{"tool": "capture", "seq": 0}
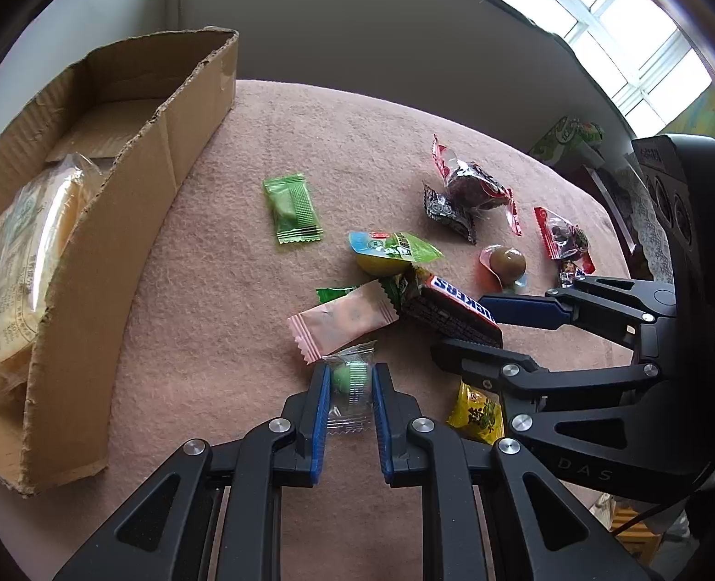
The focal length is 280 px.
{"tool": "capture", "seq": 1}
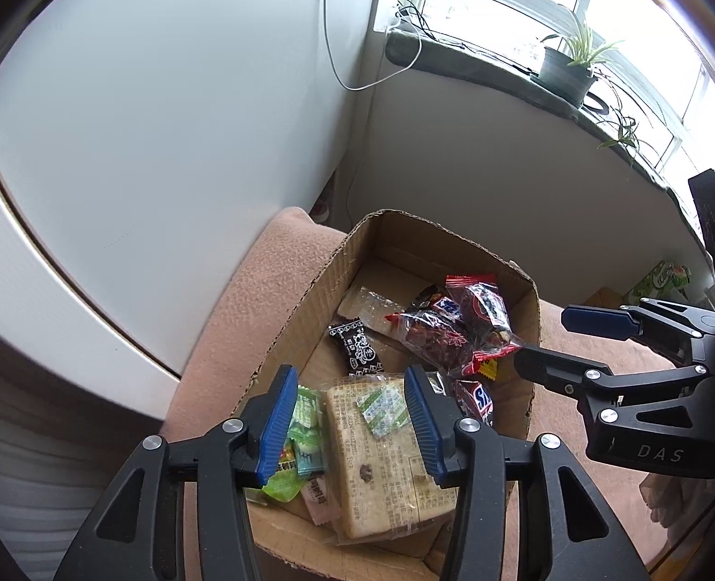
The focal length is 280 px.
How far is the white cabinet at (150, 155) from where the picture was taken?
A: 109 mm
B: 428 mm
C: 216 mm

A: 109 mm

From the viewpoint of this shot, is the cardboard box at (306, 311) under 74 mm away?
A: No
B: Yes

A: No

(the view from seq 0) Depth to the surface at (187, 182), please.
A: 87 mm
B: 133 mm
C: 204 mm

B: 133 mm

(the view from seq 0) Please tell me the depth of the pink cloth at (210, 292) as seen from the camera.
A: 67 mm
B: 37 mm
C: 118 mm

C: 118 mm

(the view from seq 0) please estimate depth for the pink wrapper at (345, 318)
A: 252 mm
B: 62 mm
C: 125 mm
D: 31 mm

C: 125 mm

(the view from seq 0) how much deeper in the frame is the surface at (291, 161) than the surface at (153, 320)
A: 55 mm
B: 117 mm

A: 55 mm

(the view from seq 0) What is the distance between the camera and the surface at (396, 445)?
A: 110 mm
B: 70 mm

B: 70 mm

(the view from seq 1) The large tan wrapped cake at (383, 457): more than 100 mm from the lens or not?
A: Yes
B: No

A: Yes

